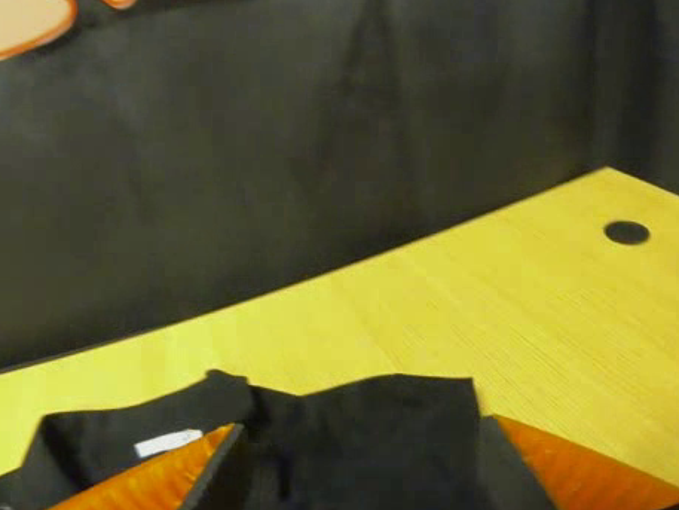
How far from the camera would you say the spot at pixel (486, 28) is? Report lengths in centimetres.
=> 43.2 cm
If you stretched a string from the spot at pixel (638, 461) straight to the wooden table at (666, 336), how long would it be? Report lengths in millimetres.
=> 131 mm
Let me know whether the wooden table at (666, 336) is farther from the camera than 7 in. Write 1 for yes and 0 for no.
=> 1
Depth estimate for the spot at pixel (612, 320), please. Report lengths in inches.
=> 13.2 in
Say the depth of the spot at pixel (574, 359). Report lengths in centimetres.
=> 31.3 cm
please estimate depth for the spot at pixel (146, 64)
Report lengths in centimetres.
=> 35.1 cm
